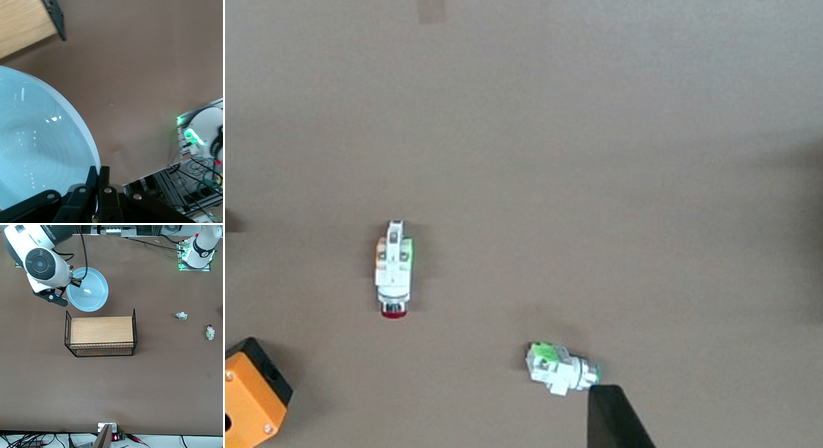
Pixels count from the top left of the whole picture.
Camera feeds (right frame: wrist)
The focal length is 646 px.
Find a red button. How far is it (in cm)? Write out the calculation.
Pixel: (393, 271)
Edges: (394, 221), (394, 317)
Span in the image = 317 − 221 = 96 px
Actual span ≈ 8.4 cm
Depth = focal length × actual span ÷ span in the image = 646 × 8.4 ÷ 96 = 56.5 cm
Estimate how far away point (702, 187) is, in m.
0.572
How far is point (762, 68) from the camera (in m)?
0.552
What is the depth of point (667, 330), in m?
0.599
